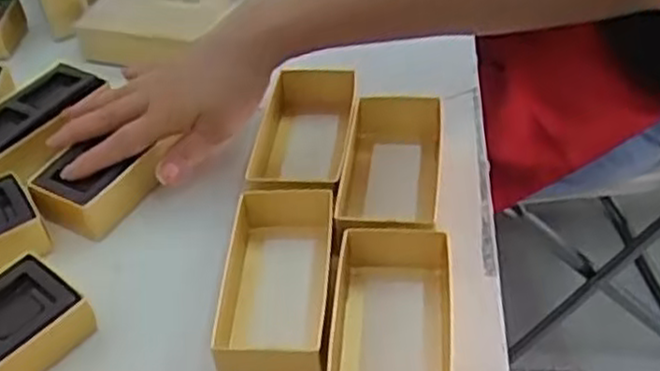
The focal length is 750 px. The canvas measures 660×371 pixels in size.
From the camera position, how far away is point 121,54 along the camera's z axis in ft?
1.977

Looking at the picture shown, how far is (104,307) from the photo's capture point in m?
0.451

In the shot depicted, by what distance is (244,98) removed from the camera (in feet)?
1.541

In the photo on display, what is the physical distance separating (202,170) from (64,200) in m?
0.089

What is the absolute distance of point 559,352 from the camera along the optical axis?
1.238m

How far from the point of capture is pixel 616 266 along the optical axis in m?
0.999

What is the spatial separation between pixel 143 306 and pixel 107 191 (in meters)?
0.077

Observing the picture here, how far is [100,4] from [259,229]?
0.970ft

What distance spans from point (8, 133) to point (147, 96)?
0.110 metres

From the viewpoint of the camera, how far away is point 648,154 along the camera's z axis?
0.890 metres

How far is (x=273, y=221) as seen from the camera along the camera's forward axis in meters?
0.461

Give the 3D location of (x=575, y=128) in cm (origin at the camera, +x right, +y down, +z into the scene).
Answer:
(25.2, -5.8, 83.0)

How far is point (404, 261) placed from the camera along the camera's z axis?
1.417 ft

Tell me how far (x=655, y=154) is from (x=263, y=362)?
0.671 m

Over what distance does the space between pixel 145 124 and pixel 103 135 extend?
1.29 inches

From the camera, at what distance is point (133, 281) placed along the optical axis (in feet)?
1.515

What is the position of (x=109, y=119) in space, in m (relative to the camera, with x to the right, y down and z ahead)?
(-0.147, -0.044, 0.488)

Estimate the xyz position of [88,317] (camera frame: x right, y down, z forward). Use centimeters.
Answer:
(-13.5, 7.3, 40.2)
